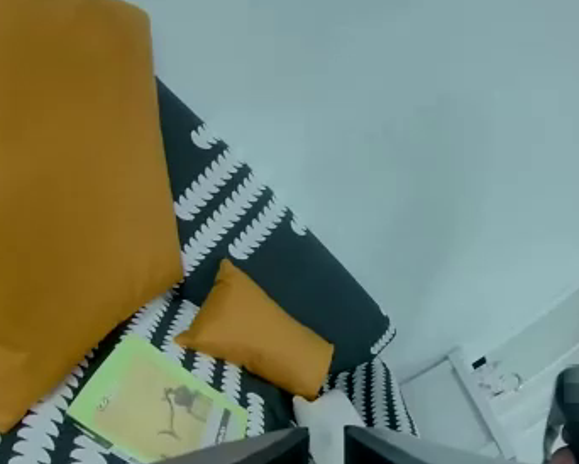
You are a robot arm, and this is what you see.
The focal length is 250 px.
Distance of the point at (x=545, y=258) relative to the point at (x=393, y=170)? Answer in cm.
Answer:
In the real scene, the point at (x=393, y=170) and the point at (x=545, y=258) are separated by 78.8 cm, point to point.
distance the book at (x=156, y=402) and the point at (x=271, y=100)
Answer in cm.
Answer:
Measured in 3D, the distance from the book at (x=156, y=402) to the point at (x=271, y=100) is 55.6 cm.
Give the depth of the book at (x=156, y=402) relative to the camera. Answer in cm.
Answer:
The book at (x=156, y=402) is at a depth of 28.6 cm.
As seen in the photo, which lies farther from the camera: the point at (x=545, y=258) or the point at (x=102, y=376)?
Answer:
In this photo, of the point at (x=545, y=258) and the point at (x=102, y=376), the more distant one is the point at (x=545, y=258).
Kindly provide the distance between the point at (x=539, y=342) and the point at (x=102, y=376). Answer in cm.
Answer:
The 3D distance between the point at (x=539, y=342) and the point at (x=102, y=376) comes to 197.7 cm.
